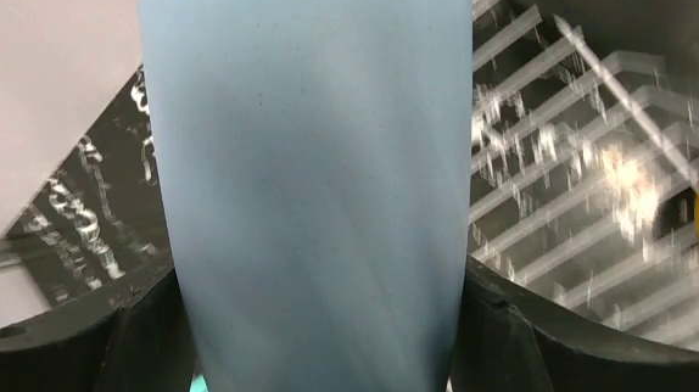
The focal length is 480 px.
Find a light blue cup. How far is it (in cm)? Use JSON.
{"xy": [307, 63], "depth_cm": 7.2}
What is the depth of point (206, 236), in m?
0.087
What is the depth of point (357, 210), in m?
0.081
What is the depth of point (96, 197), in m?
0.517
